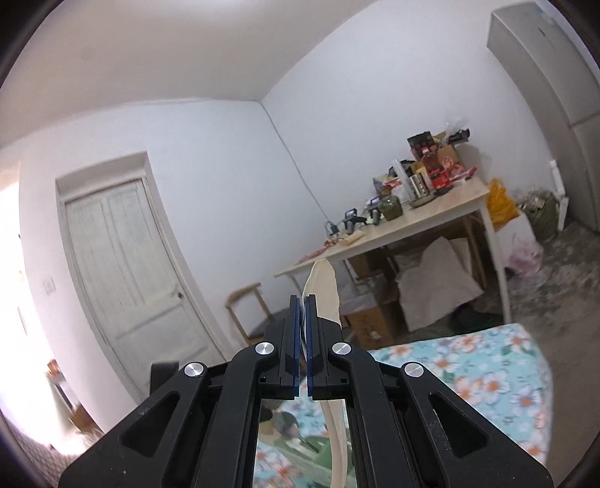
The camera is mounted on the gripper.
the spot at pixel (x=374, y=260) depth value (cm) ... 187
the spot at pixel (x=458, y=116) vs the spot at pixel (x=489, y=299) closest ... spot at pixel (x=489, y=299)
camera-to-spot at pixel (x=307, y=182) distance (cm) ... 260
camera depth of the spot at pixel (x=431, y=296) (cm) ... 123
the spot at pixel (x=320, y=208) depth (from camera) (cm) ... 263
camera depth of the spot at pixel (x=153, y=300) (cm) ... 140
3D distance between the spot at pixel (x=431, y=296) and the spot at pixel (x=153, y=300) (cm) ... 190
